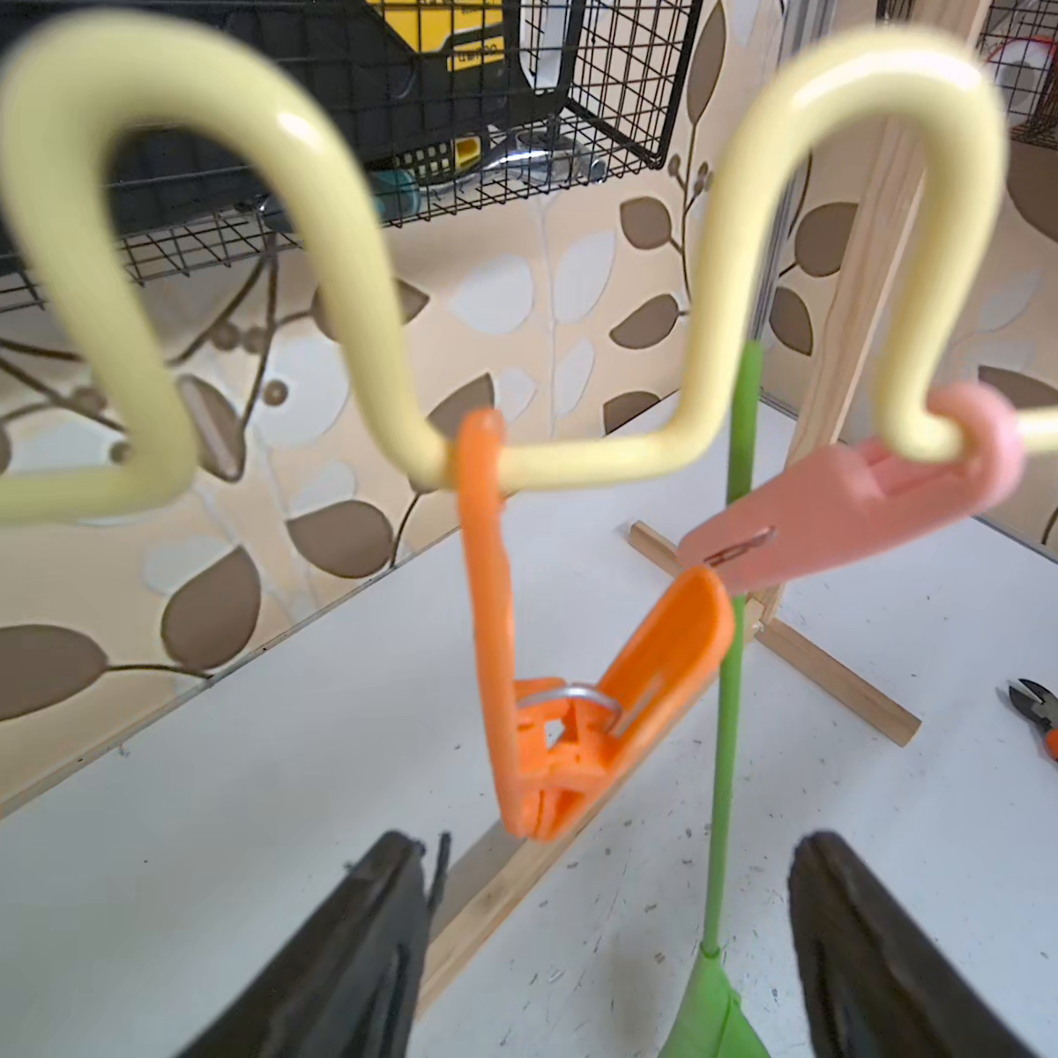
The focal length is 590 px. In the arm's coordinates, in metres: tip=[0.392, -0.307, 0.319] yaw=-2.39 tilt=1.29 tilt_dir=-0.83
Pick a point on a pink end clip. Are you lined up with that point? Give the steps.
Pink end clip: pixel (850, 500)
Spot straight below the gripper: below the image
Error right in the image ~ 0.031 m
Error up in the image ~ 0.027 m
Image right, in the arm's axes = (cos(yaw), sin(yaw)) = (cos(-2.39), sin(-2.39)) = (-0.731, -0.683)
Image up, in the arm's axes = (-sin(yaw), cos(yaw)) = (0.683, -0.731)
Move = error right * image right + error up * image up = 0.031 * (-0.731, -0.683) + 0.027 * (0.683, -0.731) = (-0.004, -0.041) m
New position = tip + move = (0.392, -0.307) + (-0.004, -0.041) = (0.388, -0.348) m
Distance to move = sqrt((-0.004)**2 + (-0.041)**2) = 0.041 m
Lined up (within 0.02 m)? 0.041 >= 0.02, so no
